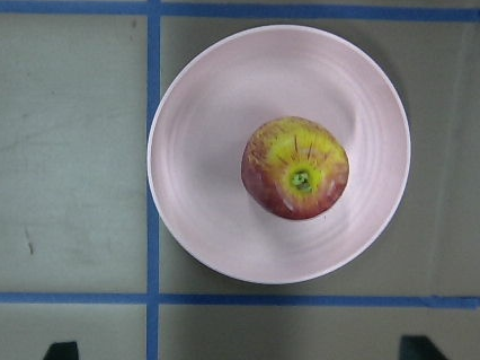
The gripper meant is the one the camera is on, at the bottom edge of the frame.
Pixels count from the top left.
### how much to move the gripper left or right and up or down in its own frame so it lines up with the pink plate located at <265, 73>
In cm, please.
Right 4.1 centimeters; up 10.0 centimeters.

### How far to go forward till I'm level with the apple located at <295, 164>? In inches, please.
7.3 inches.

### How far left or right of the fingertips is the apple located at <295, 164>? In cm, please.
Right 5.4 centimeters.

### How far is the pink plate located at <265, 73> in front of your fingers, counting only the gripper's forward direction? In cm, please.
24.7 centimeters.

